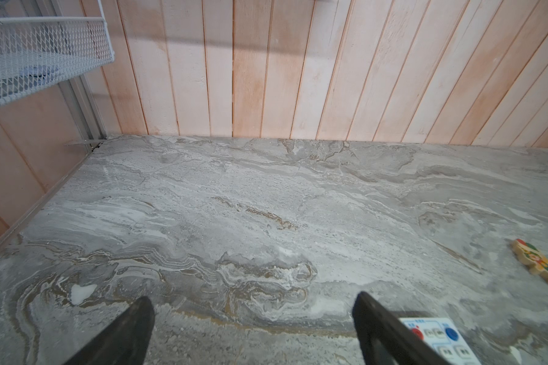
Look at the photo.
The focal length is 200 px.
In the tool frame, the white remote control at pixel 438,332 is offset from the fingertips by 155mm to the right, 88mm down and 38mm forward.
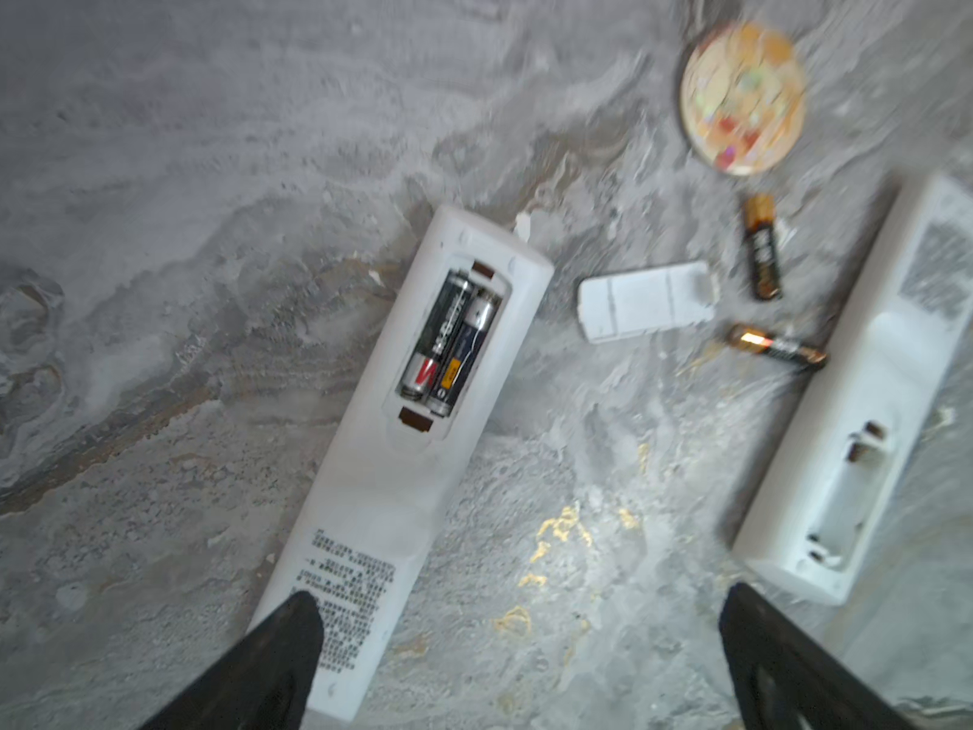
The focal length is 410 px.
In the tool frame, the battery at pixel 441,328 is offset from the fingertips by 27mm to the left, 35mm up and 80mm forward.
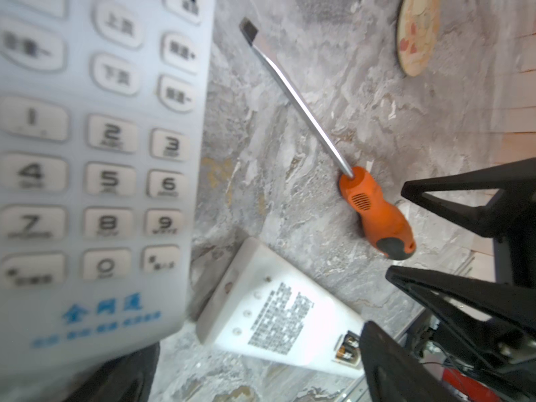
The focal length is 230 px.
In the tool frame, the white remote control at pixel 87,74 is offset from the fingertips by 38mm to the left, 90mm up and 3mm back.
